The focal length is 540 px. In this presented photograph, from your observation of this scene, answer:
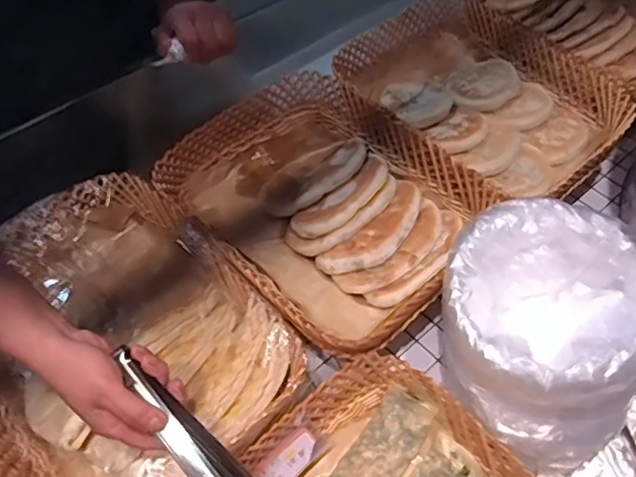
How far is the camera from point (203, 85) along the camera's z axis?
845mm

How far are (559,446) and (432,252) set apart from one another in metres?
0.288

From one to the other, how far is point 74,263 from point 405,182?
0.433 m

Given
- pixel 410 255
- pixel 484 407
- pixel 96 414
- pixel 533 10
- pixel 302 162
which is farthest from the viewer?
pixel 533 10

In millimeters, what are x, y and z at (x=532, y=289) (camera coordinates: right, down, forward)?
(249, 58, 595)

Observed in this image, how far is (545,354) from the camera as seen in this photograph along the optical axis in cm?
55.1

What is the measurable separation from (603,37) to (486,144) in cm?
34.2

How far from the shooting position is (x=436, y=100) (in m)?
0.878

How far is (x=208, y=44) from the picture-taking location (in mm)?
698

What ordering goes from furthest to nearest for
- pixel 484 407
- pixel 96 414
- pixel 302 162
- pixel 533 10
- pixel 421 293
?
pixel 533 10, pixel 302 162, pixel 421 293, pixel 484 407, pixel 96 414

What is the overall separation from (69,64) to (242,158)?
0.782 ft

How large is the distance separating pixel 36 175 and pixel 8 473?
393 mm

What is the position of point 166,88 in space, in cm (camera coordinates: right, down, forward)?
(-20.3, -20.3, 82.7)

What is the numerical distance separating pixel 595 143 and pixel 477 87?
0.209 meters

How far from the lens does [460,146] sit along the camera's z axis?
78.8 cm

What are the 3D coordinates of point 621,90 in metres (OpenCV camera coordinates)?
(0.459, -0.223, 0.791)

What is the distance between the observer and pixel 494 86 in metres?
0.873

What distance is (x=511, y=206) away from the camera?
583 mm

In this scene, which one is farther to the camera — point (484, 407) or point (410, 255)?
point (410, 255)

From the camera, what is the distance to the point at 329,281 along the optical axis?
70.7cm

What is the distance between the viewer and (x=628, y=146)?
0.907 metres

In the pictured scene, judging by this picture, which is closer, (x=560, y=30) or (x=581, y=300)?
(x=581, y=300)

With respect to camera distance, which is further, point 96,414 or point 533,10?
point 533,10
